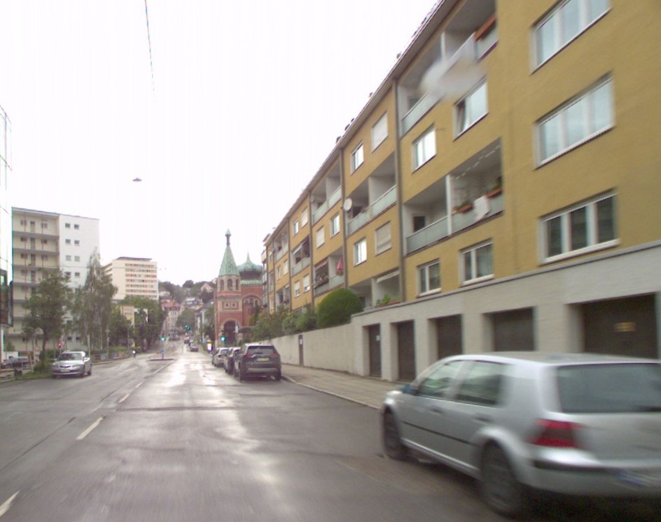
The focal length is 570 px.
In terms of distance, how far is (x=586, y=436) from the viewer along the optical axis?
5.11 m

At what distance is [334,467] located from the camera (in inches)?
289

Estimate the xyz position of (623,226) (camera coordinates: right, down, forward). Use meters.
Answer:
(6.52, -0.64, 15.91)

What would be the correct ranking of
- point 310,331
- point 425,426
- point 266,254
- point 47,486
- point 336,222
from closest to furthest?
1. point 47,486
2. point 425,426
3. point 310,331
4. point 336,222
5. point 266,254

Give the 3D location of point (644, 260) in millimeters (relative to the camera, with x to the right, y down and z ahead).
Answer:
(4801, 108, 10882)

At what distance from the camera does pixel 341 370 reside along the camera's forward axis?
89.3 feet

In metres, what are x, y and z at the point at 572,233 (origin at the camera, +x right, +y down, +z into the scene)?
(7.08, -0.65, 20.54)

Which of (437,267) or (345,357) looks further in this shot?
(437,267)

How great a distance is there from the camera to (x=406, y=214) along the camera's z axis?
29352 millimetres

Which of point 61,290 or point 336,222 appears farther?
point 336,222

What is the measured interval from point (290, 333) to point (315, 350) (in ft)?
22.1

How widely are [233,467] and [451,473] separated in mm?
2595

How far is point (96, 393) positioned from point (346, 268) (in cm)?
2226

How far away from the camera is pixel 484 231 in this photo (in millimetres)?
22355

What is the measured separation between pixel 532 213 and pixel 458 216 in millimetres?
5287

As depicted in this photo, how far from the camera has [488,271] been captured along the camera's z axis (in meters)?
22.9

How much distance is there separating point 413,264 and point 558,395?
22905 millimetres

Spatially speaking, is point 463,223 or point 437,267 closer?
point 463,223

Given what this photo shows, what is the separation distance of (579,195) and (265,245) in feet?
178

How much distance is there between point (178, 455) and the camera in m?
7.67

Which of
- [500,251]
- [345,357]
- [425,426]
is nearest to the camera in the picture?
[425,426]

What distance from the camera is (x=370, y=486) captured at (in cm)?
637

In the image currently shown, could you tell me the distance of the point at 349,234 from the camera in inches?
1500
